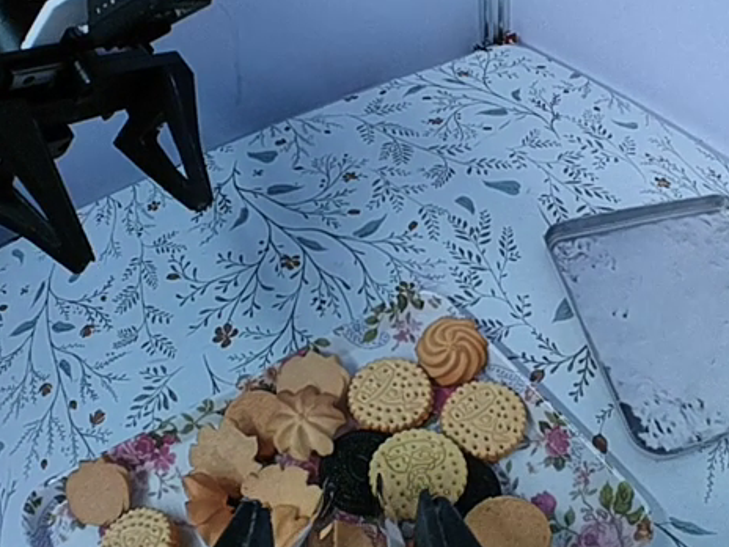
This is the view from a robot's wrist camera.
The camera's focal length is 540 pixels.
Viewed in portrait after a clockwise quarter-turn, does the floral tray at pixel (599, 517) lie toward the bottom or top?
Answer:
bottom
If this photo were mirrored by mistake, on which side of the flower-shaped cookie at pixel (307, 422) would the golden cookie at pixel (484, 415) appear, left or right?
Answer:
left
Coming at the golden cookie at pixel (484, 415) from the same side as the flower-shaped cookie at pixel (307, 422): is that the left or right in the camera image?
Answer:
left
